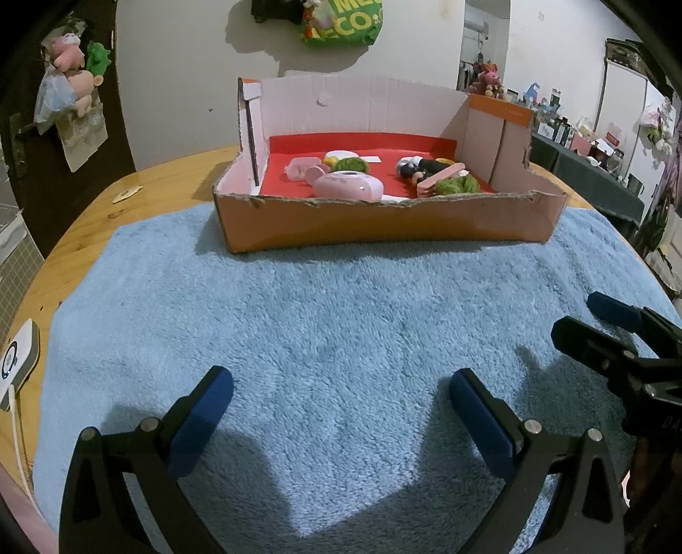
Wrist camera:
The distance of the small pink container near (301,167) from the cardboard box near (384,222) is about 139 mm.
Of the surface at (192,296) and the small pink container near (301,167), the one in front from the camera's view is the surface at (192,296).
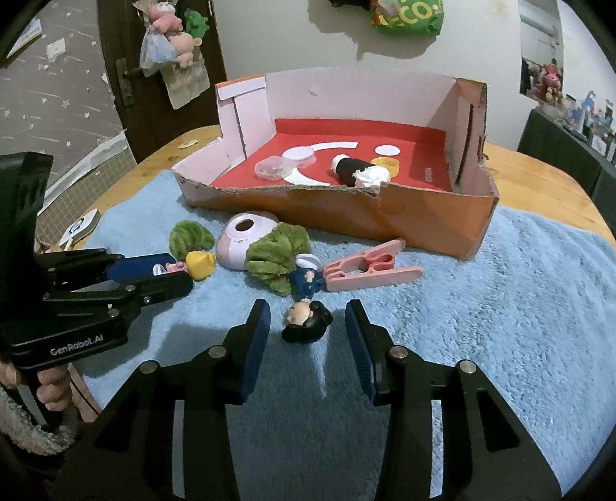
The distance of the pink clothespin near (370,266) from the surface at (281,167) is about 157 mm.
